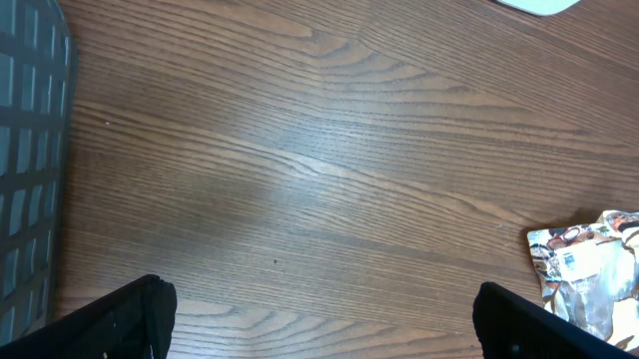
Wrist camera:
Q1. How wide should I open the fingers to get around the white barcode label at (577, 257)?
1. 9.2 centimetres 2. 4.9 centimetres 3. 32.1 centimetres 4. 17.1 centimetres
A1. 2.

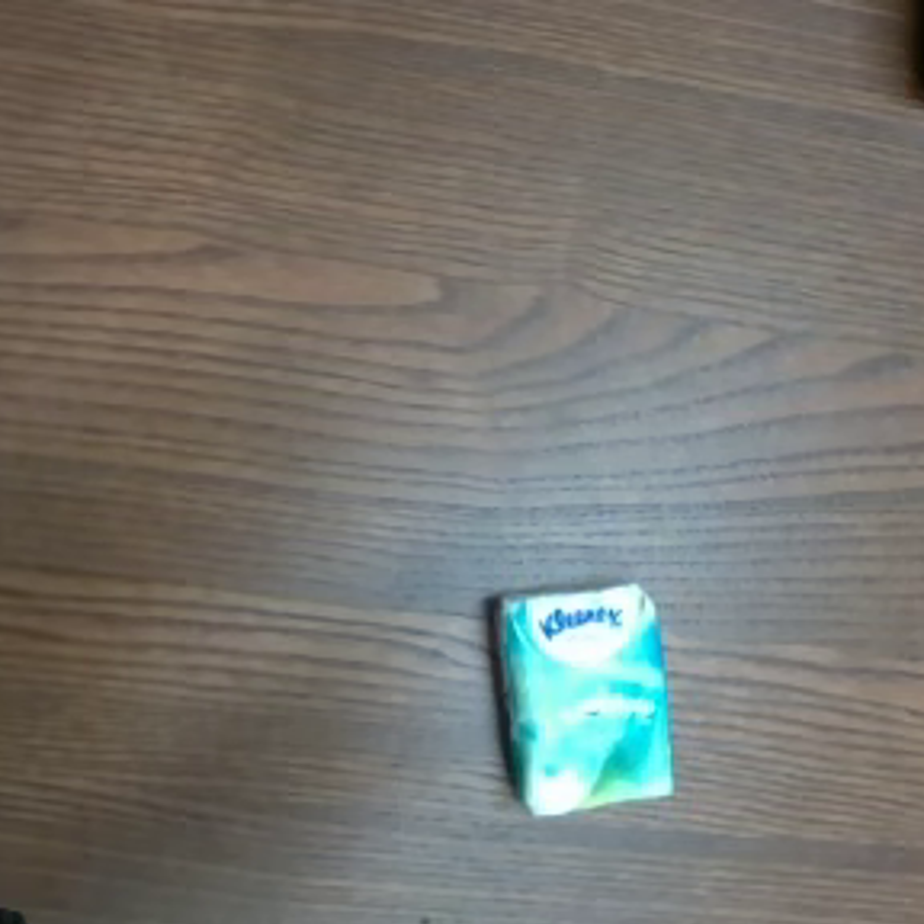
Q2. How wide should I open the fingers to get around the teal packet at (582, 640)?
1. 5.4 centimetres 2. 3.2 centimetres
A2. 1.

